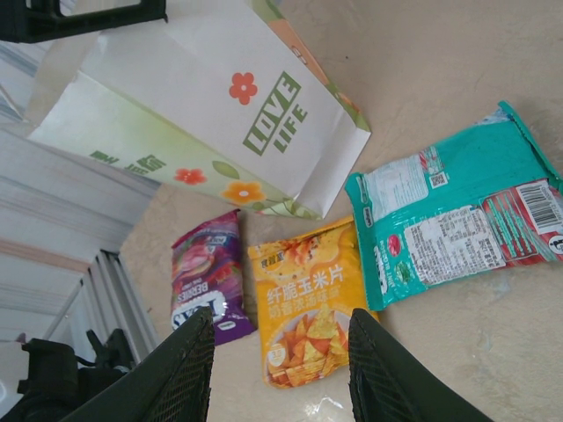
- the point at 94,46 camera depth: 21.1 cm.
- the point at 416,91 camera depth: 36.6 cm.
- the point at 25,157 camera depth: 56.6 cm.
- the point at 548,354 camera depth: 22.4 cm.
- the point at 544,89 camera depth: 28.7 cm.
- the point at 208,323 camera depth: 8.9 cm.
